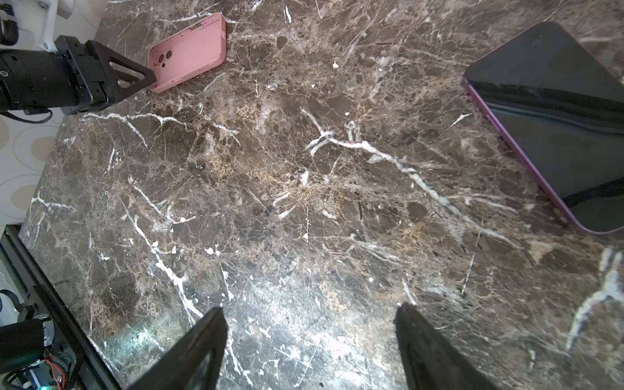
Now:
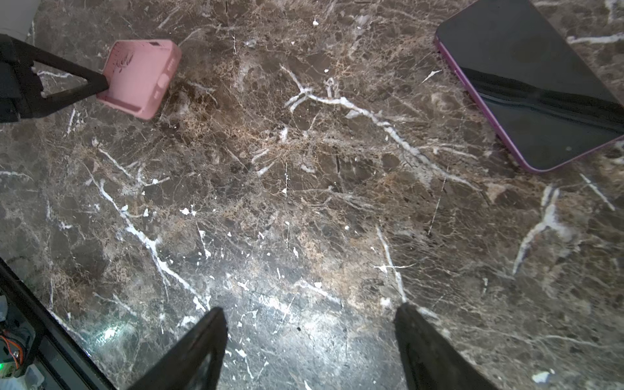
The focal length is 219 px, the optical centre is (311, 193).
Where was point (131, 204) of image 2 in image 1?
[161, 241]
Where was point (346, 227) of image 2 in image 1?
[370, 279]
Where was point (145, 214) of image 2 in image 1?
[173, 251]
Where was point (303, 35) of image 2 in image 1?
[323, 78]
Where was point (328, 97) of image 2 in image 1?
[349, 140]
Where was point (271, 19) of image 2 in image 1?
[291, 62]
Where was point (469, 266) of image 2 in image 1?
[512, 335]
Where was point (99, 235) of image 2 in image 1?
[133, 269]
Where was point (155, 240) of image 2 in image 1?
[181, 277]
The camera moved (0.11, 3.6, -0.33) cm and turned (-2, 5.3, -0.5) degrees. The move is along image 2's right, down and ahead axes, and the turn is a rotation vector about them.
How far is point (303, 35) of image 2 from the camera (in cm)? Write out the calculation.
Match in image 1: (323, 78)
Lens distortion: small, but non-square pixels can throw off triangulation
Depth ≈ 24.3 cm
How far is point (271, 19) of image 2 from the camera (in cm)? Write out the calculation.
Match in image 1: (291, 62)
Lens distortion: small, but non-square pixels can throw off triangulation
Depth ≈ 25.8 cm
